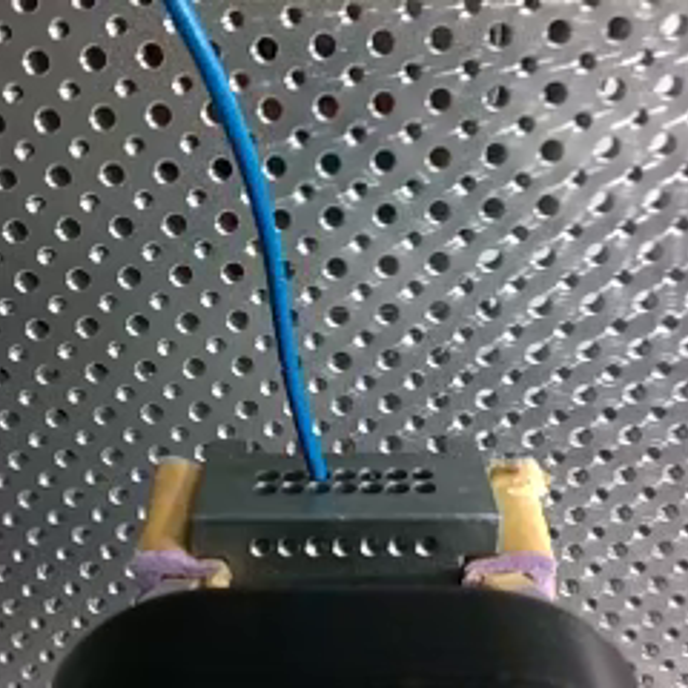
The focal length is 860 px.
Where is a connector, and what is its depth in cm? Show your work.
Location: (342, 520)
Edges: (184, 511), (494, 511)
Apparent size = 494 − 184 = 310 px
Physical size ≈ 3.6 cm
Distance from the camera = focal length × physical size ÷ apparent size = 860 × 3.6 ÷ 310 = 10.0 cm
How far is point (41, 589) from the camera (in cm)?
39.4
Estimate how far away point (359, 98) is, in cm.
29.8
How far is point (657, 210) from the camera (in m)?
0.313
